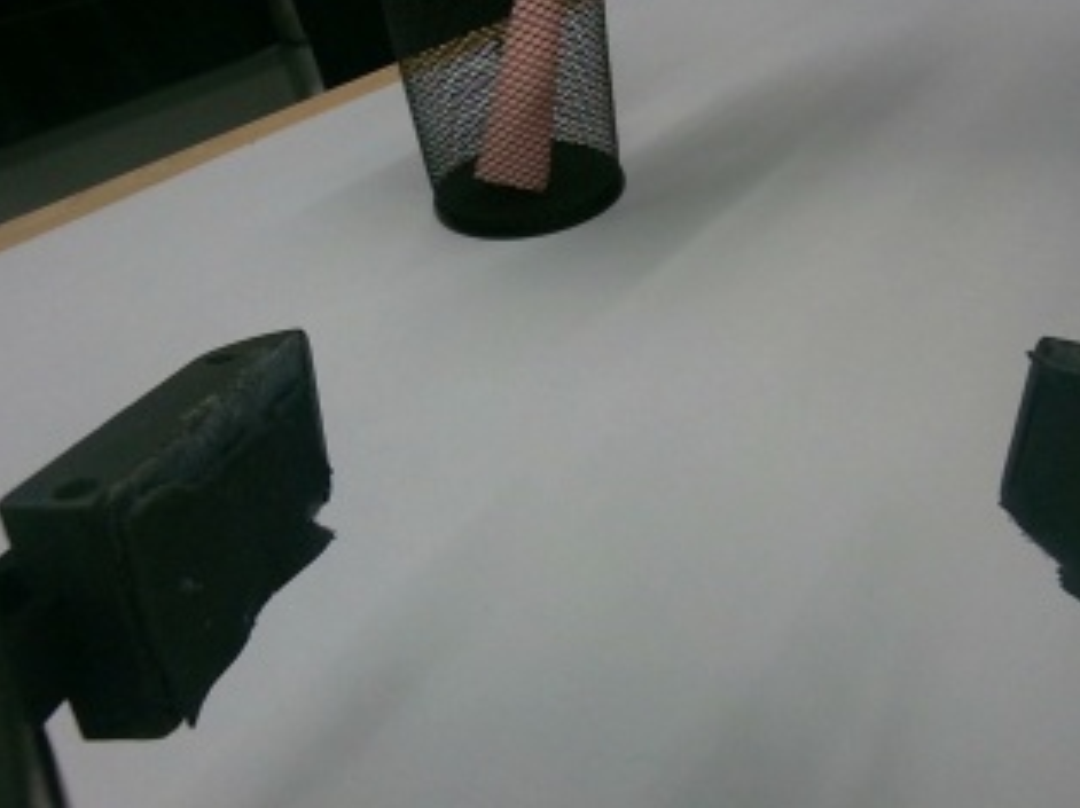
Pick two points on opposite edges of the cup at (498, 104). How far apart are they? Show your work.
True span ≈ 7.7 cm
Endpoints: (412, 114), (611, 93)
Span in the image = √((611 - 412)² + (114 - 93)²) = 200 px
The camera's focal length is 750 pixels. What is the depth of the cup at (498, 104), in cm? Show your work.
Depth = focal length × true span / span in the image = 750 × 7.7 / 200 = 28.9 cm
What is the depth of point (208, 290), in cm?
29.4
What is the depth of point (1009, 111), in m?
0.348
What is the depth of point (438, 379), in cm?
23.5
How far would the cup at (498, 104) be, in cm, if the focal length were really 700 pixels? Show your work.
Depth = focal length × true span / span in the image = 700 × 7.7 / 200 = 26.9 cm
